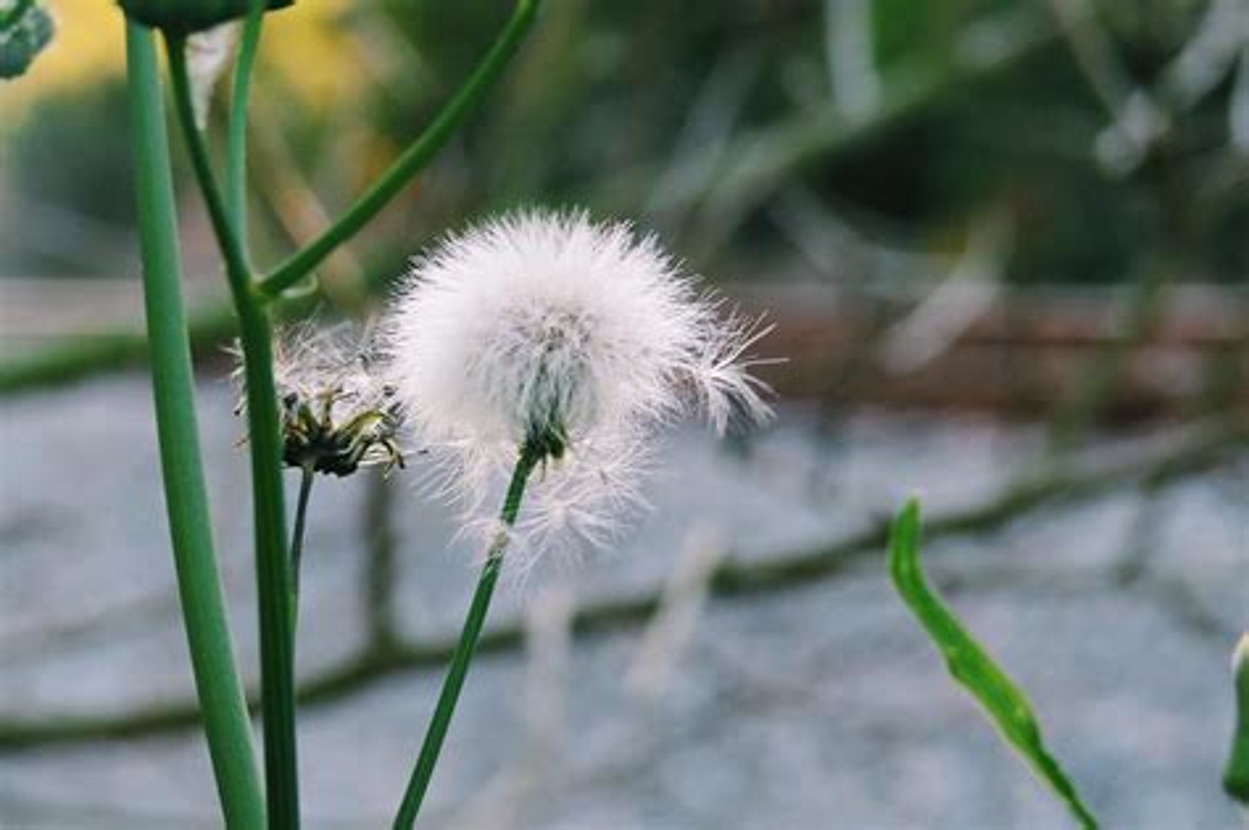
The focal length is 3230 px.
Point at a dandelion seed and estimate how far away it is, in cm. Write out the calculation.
Position in the image: (559, 367)
Edge pixels: (388, 364), (749, 367)
Size in pixels = √((749 − 388)² + (367 − 364)²) = 361 px
Physical size ≈ 3.3 cm
Distance from the camera = focal length × physical size ÷ size in pixels = 3230 × 3.3 ÷ 361 = 29.5 cm
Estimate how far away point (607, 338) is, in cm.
29.5
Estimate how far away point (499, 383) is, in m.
0.28
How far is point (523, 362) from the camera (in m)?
0.28
